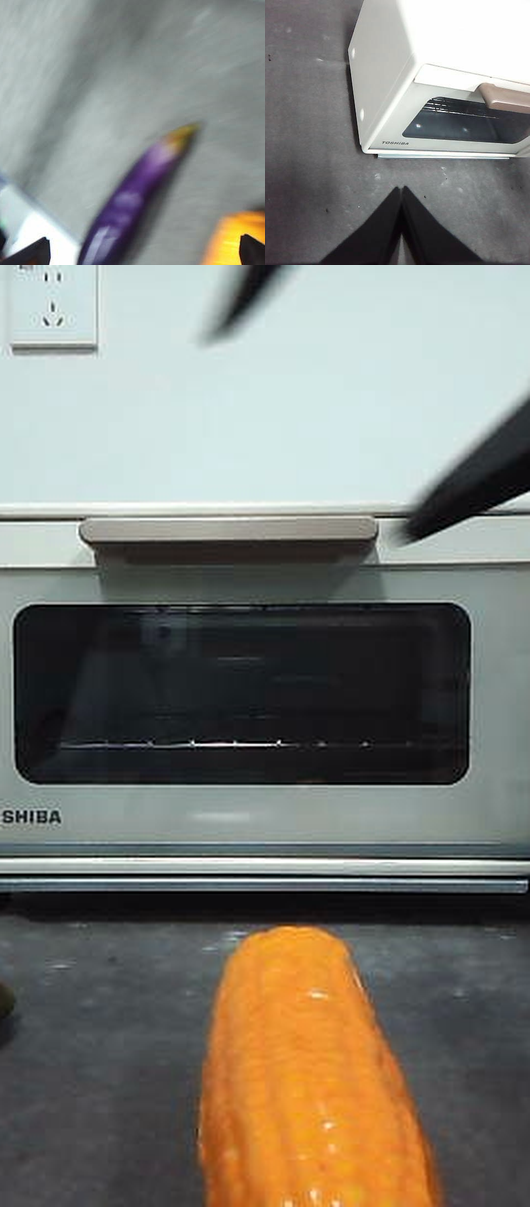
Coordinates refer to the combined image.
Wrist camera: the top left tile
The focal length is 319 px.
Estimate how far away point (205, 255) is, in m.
0.293
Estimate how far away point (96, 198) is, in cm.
38.0
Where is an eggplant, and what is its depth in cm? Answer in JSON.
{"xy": [128, 205], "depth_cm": 30.6}
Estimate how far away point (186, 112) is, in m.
0.327
